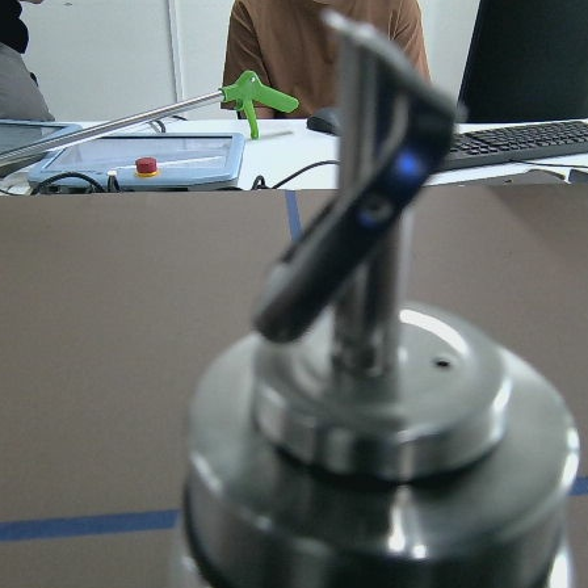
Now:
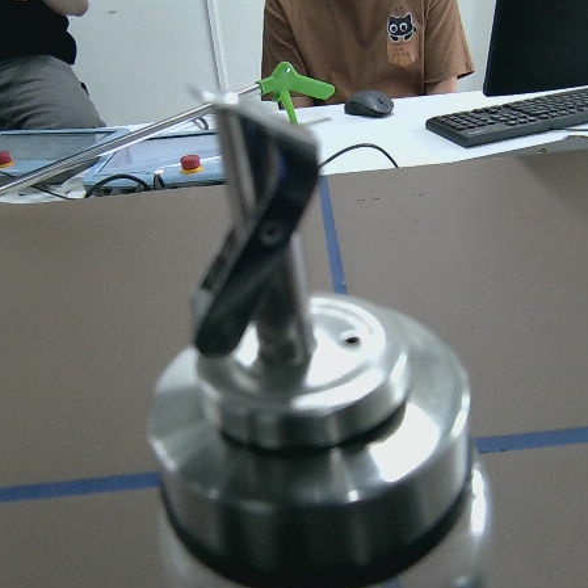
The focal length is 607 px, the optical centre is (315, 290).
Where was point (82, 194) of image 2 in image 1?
[26, 191]
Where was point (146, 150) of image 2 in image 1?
[97, 149]
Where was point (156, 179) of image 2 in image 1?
[111, 180]
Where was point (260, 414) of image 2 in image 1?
moved
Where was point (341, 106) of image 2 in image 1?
[304, 121]
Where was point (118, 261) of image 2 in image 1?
[66, 267]
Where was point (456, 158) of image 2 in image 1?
hidden
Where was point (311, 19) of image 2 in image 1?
[277, 30]
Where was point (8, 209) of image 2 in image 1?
out of view
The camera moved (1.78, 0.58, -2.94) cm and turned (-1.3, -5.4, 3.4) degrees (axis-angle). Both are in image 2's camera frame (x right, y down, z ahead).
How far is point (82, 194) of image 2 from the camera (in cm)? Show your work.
Same point in image 1: (26, 191)
Lens distortion: small
With the camera's turn undone = (26, 191) rotated by (1.3, 5.4, -3.4) degrees = (87, 196)
Parallax in x = 87 - 82 = 5 px, too small to triangulate
Estimated depth ≈ 91.0 cm
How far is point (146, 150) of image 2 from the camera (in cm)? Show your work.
Same point in image 1: (97, 149)
Lens distortion: small
With the camera's turn undone = (97, 149) rotated by (1.3, 5.4, -3.4) degrees = (151, 150)
Parallax in x = 151 - 146 = 5 px, too small to triangulate
Estimated depth ≈ 101.5 cm
